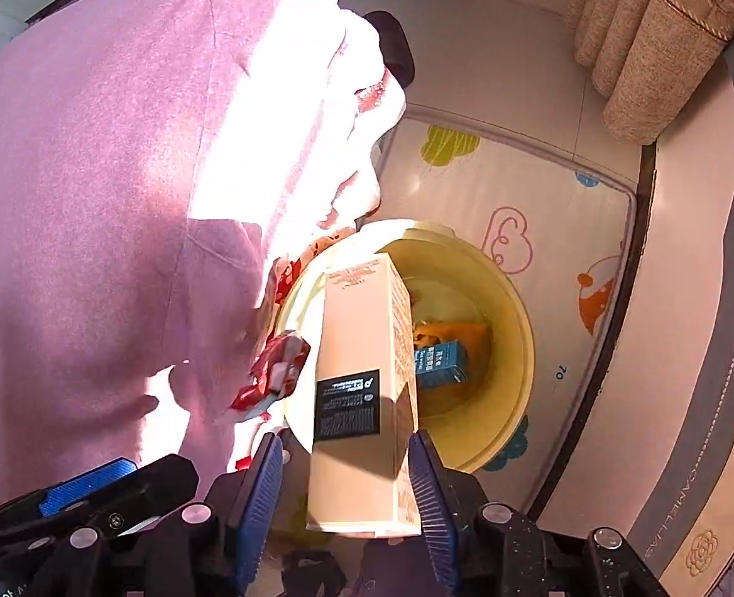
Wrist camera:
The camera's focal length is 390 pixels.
- Estimate the camera's range to the cartoon play mat @ <533, 236>. (Unit: meters) Number only.
= 0.621
- is the bin @ <518, 362> closer than 0.5 m to the camera
Yes or no?
= Yes
- Next: pixel <173, 227> or pixel <571, 582>, which is closer to the camera?
= pixel <571, 582>
- Pixel <164, 323> vs pixel <433, 134>: is the first one farther from the camera? Yes or no?
= No
- Tell me the distance between the camera and pixel <196, 331>. (Unit: meters) Number only.
= 0.294
- Pixel <378, 129> further away than pixel <514, 119>? Yes or no?
= No
- What is the distance between the bin @ <518, 362> and the cartoon play mat @ <533, 236>, measured point to point (meters)? Number only.
= 0.309
